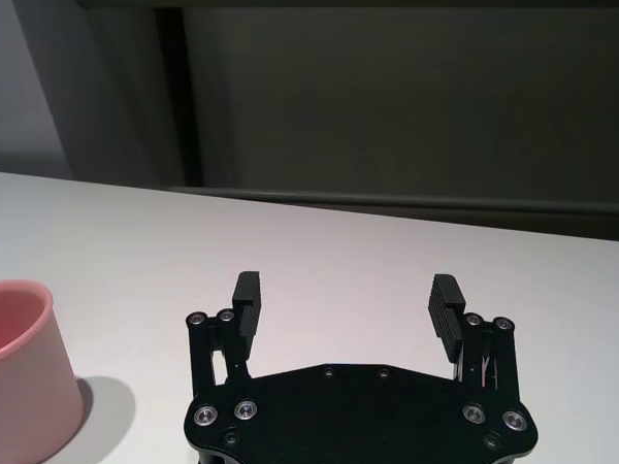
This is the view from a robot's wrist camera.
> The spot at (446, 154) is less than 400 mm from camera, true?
No.
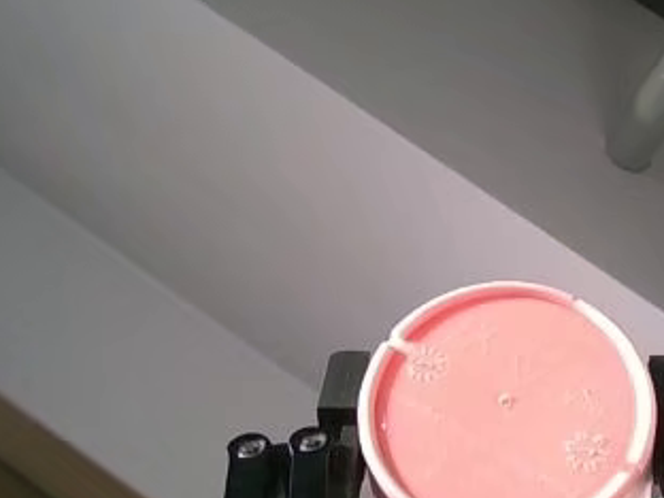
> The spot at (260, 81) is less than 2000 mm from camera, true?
Yes.
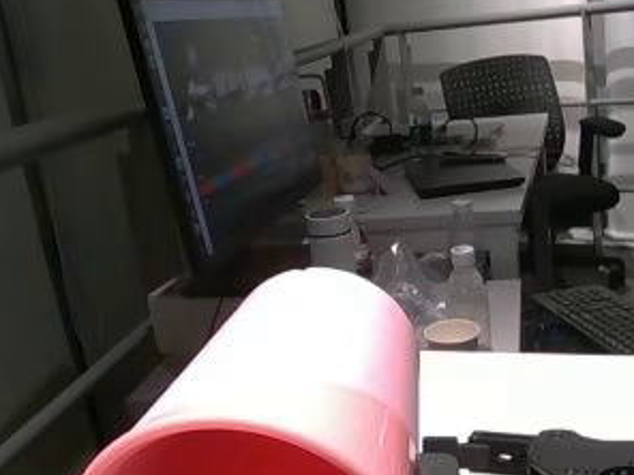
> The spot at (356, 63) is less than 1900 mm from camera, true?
No.
